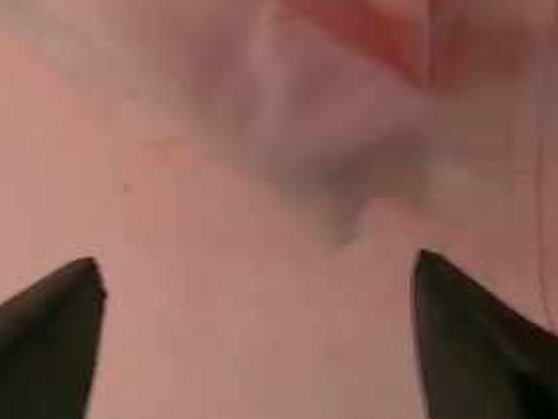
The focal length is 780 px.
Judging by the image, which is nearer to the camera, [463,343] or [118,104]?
[463,343]

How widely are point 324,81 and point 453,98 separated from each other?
37 millimetres

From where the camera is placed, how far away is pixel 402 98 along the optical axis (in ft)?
0.721

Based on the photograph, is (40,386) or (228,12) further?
(228,12)

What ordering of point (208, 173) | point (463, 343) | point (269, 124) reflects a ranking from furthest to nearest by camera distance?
point (208, 173) → point (269, 124) → point (463, 343)

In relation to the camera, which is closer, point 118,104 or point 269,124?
point 269,124

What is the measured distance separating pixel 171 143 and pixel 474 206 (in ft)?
0.344

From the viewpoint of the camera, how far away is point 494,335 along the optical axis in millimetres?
101

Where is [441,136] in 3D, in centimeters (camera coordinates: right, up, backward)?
(4.7, 2.1, -22.2)

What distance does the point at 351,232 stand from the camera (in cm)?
25.2

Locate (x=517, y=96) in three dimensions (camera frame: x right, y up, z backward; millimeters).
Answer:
(65, 30, -207)

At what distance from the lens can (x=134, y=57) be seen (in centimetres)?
23.8

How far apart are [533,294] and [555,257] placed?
15mm

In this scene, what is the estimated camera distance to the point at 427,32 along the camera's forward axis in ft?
0.686

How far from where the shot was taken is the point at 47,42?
0.854 feet

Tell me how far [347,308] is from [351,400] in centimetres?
4.1

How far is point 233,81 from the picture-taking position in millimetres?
229

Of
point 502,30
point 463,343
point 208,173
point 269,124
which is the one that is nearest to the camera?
point 463,343

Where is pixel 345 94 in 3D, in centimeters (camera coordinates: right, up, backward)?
(1.9, 3.3, -22.2)

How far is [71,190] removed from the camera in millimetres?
299

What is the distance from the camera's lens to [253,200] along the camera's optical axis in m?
0.263

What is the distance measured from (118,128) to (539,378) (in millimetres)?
211

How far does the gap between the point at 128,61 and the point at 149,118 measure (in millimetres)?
28
